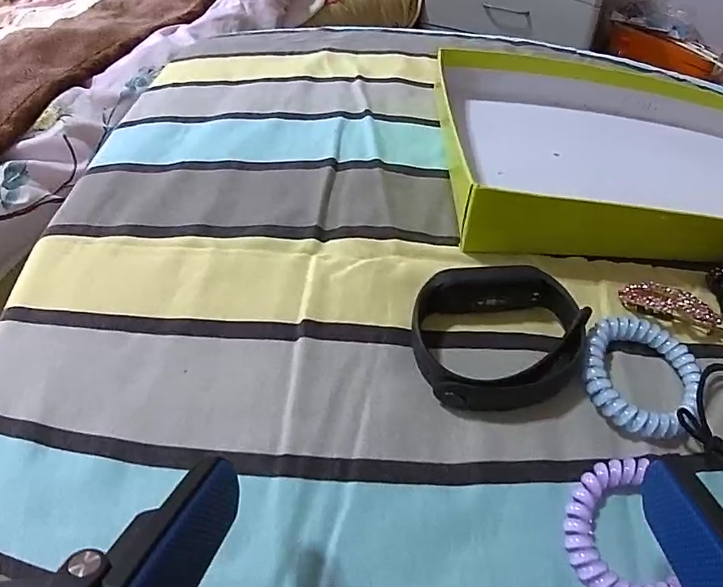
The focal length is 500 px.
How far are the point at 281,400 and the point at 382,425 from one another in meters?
0.035

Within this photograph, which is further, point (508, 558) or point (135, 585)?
point (508, 558)

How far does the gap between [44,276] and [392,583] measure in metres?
0.200

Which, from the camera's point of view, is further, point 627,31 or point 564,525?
point 627,31

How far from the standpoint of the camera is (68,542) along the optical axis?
0.128 meters

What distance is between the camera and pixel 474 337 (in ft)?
0.590

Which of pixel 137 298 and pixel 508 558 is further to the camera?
pixel 137 298

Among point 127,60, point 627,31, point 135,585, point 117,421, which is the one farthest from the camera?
point 627,31

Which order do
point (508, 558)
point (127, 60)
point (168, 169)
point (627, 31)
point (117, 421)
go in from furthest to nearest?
point (627, 31) > point (127, 60) > point (168, 169) > point (117, 421) > point (508, 558)

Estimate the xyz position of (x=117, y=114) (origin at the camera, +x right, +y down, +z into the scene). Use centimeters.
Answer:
(-26.5, -18.9, 45.9)

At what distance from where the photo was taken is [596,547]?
4.97 inches

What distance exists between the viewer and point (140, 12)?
0.648 meters

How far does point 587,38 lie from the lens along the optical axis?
0.869m

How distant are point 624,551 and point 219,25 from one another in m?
0.660

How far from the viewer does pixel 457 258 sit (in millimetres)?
205

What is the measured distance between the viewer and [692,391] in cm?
15.4

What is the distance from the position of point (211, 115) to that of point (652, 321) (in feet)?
0.892

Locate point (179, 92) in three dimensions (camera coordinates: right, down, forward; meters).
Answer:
(-0.132, -0.140, 0.313)

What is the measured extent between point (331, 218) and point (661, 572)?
0.631 feet

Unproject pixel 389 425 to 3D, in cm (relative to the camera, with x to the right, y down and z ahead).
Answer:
(0.9, 4.3, 15.8)

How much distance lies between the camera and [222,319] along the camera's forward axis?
186mm

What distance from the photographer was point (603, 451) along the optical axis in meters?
0.148

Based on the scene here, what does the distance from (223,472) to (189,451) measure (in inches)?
1.99
